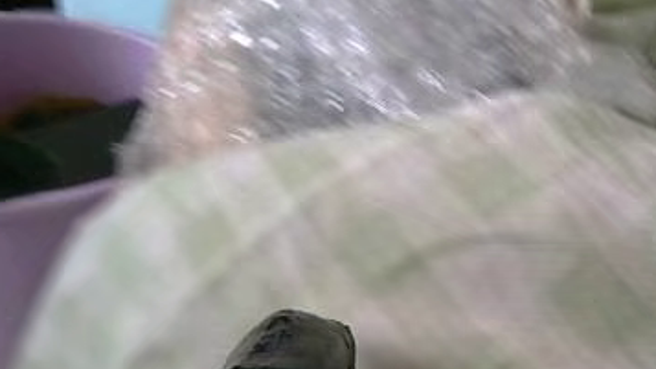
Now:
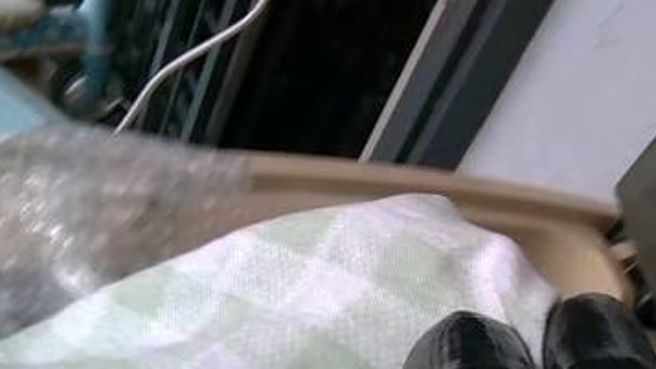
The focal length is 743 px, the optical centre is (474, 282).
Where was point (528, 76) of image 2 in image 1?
out of view
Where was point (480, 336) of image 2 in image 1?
on the gripper
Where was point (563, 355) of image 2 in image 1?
on the gripper
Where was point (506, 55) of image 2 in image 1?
out of view
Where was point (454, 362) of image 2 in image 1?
on the gripper
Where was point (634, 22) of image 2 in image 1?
out of view
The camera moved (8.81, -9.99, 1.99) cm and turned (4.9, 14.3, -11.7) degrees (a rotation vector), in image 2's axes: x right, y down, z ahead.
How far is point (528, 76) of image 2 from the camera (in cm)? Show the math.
In image 1: out of view, so can't triangulate
Depth ~ 75.7 cm
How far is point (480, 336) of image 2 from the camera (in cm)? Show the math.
In image 1: it moves with the camera, so can't triangulate
Depth ~ 8.0 cm
